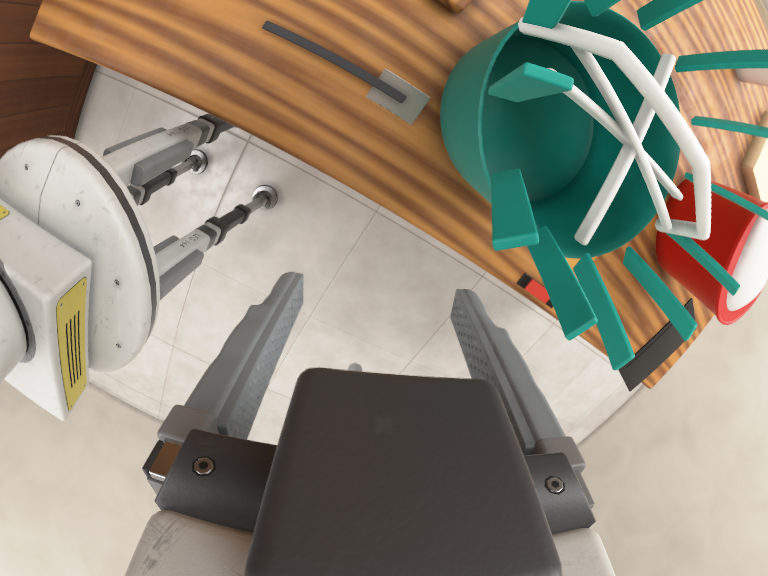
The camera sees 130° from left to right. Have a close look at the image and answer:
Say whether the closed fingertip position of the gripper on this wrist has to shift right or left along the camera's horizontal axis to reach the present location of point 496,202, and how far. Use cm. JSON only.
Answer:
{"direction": "right", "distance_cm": 8.4}

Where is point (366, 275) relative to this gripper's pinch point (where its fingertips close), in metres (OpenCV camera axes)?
(-0.070, -0.055, 1.228)

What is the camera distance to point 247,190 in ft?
3.84

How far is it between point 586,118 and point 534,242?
1.526 ft

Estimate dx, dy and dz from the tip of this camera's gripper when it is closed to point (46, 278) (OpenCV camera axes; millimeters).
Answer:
(-306, -13, 32)

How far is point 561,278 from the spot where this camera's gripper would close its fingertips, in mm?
175

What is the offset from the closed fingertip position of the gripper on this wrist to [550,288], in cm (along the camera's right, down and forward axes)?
(14.3, -0.4, 9.4)

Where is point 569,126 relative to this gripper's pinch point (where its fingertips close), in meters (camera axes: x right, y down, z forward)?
(0.315, -0.276, 0.300)

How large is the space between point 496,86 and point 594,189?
356mm

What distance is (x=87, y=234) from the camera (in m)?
0.26

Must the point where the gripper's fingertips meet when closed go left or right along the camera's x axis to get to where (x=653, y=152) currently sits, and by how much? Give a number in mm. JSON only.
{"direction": "right", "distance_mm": 383}

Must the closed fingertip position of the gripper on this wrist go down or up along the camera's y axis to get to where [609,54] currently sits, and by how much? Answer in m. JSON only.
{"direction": "up", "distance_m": 0.169}

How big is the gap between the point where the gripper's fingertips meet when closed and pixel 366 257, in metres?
1.20

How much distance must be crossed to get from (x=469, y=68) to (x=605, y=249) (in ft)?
0.92

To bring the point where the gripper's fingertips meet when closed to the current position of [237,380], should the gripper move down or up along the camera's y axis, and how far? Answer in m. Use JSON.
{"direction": "down", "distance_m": 0.022}

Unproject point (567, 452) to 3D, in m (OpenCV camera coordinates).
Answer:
(0.047, 0.042, 0.071)

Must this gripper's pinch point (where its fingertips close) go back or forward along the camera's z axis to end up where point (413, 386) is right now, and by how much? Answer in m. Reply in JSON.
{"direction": "back", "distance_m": 0.121}

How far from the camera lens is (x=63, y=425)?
1259mm

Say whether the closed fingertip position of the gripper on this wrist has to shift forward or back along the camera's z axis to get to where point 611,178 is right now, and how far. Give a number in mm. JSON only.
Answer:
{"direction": "forward", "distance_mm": 101}

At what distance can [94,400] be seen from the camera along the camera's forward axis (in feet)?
5.03
